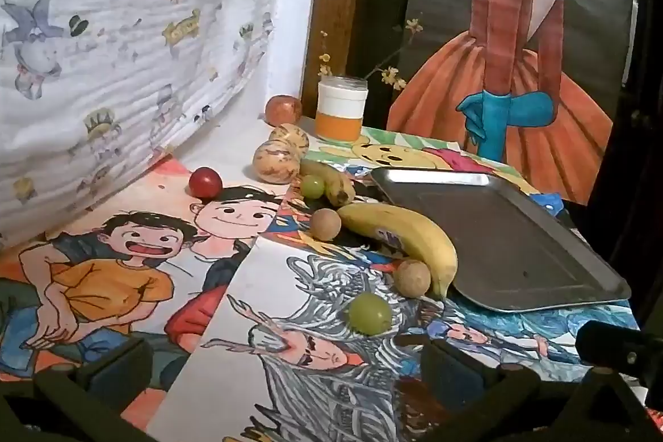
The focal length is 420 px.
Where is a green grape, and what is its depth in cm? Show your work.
Location: (368, 311)
Endpoints: (347, 313), (391, 313)
Size in the image = 391 − 347 = 44 px
True size ≈ 2.7 cm
Depth = focal length × true size / size in the image = 420 × 2.7 / 44 = 25.8 cm
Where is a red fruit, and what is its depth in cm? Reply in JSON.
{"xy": [204, 183], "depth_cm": 39.5}
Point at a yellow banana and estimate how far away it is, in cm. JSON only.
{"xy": [403, 229], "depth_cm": 31.5}
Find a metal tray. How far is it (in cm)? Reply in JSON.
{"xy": [520, 259], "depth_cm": 36.6}
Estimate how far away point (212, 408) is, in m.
0.17
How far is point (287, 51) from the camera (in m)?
0.74
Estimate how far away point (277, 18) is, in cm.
71.5
